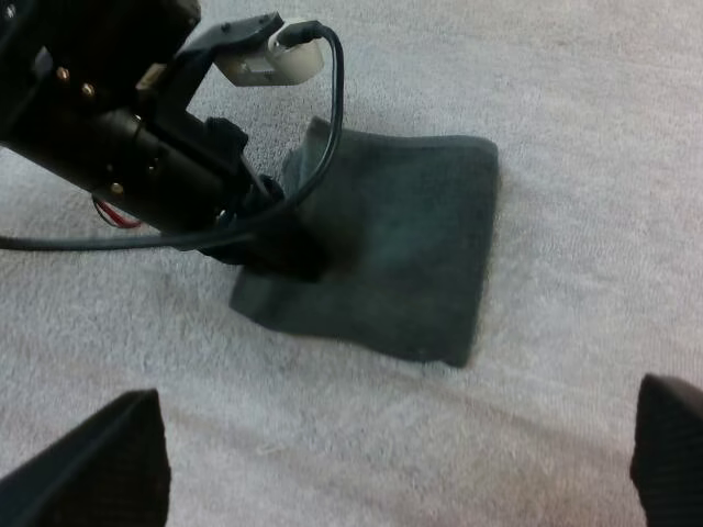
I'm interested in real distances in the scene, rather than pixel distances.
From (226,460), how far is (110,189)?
0.599 feet

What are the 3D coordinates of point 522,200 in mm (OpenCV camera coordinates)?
(105, -47, 433)

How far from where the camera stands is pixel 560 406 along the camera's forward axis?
0.383 meters

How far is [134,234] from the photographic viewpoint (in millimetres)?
469

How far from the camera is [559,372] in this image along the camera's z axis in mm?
390

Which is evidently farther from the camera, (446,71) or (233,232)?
(446,71)

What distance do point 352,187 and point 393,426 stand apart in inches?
6.45

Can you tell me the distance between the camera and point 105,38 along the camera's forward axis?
0.262 meters

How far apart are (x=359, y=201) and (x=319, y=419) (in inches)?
5.81

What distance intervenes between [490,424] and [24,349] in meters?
0.307

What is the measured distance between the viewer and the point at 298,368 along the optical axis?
41.6 centimetres

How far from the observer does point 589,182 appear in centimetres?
43.0

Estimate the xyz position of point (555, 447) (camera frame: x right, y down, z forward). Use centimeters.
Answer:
(10.9, 9.7, 37.6)

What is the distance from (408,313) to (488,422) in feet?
0.266

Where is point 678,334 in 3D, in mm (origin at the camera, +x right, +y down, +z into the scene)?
(183, 35, 387)

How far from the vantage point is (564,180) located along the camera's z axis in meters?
0.433

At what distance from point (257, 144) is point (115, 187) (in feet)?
0.631

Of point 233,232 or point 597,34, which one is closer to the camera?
point 233,232

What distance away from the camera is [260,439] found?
403 millimetres

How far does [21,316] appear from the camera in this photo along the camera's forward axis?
46.0 cm
